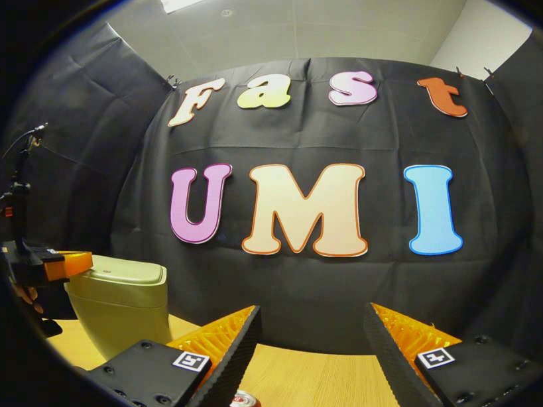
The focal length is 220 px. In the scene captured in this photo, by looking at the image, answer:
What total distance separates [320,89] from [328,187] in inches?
19.33

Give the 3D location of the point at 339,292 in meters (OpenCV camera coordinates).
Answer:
(0.166, 0.253, 0.486)

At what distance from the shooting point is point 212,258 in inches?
25.08

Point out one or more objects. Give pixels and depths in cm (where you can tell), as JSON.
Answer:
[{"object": "wooden desktop", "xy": [314, 382], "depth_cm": 30.6}, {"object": "pale green bin", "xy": [121, 309]}]

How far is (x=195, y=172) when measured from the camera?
0.76 metres

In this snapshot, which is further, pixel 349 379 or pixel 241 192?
pixel 241 192

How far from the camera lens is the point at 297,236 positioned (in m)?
0.56

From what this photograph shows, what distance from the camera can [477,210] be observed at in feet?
1.38

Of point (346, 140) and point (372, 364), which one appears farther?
point (346, 140)

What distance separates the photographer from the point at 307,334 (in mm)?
484

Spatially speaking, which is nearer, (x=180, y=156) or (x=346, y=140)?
(x=346, y=140)

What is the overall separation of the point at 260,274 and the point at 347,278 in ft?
0.78

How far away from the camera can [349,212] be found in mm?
535

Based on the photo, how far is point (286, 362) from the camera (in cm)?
41.2

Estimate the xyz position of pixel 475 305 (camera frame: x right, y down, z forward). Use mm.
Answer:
(572, 319, 344)

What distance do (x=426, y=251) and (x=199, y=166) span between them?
2.592 feet

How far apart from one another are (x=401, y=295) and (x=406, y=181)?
356mm

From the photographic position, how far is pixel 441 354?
0.04m
